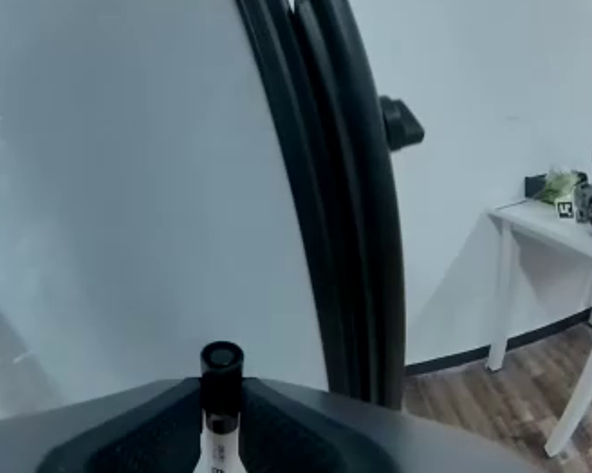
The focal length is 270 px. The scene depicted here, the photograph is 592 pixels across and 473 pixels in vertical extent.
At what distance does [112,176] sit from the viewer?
11.5 cm

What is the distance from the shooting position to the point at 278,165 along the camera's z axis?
0.12m

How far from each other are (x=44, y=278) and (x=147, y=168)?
0.11 meters

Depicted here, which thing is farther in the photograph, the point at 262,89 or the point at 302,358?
the point at 302,358

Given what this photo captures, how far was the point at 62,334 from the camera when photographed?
141 millimetres

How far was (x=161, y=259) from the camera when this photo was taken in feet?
0.42

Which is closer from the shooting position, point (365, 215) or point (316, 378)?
point (365, 215)

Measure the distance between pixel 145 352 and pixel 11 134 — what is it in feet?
0.54

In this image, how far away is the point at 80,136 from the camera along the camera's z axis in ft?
0.35

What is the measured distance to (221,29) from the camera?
0.10 metres

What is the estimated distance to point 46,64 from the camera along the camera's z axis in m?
0.09

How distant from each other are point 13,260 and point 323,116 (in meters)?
0.22

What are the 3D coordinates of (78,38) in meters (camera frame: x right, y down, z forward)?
(-0.103, -0.106, 0.092)

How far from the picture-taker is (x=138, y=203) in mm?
120

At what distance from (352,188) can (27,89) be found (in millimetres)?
182

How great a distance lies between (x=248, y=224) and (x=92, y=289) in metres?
0.11

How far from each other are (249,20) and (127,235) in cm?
12.0

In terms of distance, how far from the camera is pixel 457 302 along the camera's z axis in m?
1.17

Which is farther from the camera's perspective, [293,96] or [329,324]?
[329,324]

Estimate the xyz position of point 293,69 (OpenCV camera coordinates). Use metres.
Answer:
(0.002, -0.068, 0.104)

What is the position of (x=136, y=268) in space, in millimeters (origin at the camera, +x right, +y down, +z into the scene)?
(-86, 17, 129)
